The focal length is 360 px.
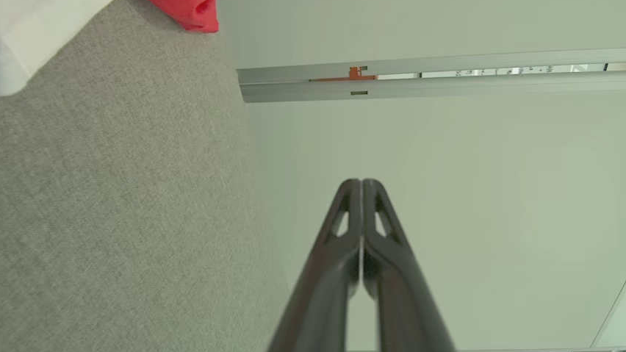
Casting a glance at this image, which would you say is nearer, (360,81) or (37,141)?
(37,141)

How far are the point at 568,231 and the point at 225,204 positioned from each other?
92.6 centimetres

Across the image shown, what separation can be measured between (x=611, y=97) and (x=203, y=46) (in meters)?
0.793

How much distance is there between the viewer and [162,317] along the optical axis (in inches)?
9.70

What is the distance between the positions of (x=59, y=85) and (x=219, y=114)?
0.553 ft

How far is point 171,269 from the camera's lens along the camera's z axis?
258mm

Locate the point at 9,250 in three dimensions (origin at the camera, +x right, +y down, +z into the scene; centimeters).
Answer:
(-12.3, 3.0, 15.4)

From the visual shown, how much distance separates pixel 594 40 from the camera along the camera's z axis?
605mm

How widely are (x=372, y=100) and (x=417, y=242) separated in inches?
16.65

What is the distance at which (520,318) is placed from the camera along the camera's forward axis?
1087mm

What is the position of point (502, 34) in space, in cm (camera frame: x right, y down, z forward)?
(35.8, -26.7, 62.9)

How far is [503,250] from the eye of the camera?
92.9cm

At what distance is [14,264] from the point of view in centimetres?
15.6

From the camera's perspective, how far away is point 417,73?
69.7cm

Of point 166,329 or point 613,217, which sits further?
point 613,217

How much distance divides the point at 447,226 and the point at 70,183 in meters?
0.870

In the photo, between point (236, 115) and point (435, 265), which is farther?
point (435, 265)

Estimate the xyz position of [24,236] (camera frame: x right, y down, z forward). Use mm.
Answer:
(-122, 26, 160)

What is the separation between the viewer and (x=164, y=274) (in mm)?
250

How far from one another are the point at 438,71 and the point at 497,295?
2.422ft

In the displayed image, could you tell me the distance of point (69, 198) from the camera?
0.594 ft

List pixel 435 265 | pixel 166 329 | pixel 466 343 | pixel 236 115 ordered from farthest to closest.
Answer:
pixel 466 343 > pixel 435 265 > pixel 236 115 > pixel 166 329

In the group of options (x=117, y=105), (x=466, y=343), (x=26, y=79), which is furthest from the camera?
(x=466, y=343)
